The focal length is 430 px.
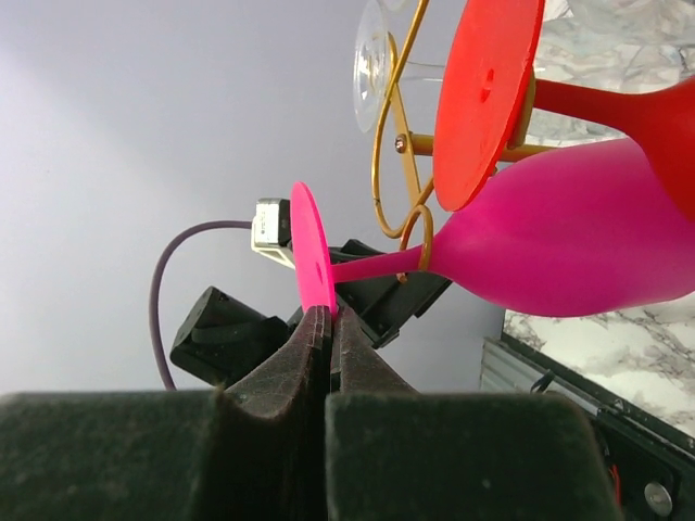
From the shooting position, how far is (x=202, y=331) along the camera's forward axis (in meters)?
0.34

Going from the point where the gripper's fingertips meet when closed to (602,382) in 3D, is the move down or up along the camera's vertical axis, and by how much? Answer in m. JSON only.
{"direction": "down", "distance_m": 0.124}

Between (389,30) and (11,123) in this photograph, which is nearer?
(389,30)

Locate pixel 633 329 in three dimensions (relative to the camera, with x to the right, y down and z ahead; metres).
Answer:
(0.313, 0.073, 0.466)

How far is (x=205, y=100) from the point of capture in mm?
638

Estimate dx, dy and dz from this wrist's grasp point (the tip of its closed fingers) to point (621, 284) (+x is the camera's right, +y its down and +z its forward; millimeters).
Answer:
(109, -11, 11)

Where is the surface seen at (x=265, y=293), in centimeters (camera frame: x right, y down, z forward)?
(-13.8, 4.9, 69.1)

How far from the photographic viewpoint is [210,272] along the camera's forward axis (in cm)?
66.9

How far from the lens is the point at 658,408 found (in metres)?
0.43

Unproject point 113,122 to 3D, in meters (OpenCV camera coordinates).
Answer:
(-0.346, -0.206, 0.613)

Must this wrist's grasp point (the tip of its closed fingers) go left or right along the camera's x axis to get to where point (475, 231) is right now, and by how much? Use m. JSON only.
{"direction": "right", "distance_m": 0.056}

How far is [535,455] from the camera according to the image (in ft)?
0.10

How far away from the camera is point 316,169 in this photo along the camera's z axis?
68.5cm

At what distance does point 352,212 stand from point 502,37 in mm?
599

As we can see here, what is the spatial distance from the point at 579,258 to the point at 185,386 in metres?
0.66

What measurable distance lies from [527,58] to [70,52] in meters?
0.70

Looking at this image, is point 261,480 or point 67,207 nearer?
point 261,480

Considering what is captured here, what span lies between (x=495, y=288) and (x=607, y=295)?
0.04 m

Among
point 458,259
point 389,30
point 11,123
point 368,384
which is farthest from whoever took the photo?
point 11,123

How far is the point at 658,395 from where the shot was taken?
43.3 cm

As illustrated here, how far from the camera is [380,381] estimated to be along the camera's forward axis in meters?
0.08

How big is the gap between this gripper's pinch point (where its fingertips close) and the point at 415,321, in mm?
627

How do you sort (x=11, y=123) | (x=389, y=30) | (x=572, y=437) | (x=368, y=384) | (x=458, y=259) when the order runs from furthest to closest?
(x=11, y=123)
(x=389, y=30)
(x=458, y=259)
(x=368, y=384)
(x=572, y=437)

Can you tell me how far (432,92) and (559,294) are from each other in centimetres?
61.3

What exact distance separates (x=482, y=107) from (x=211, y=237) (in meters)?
0.60

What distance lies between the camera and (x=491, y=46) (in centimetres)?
11.5
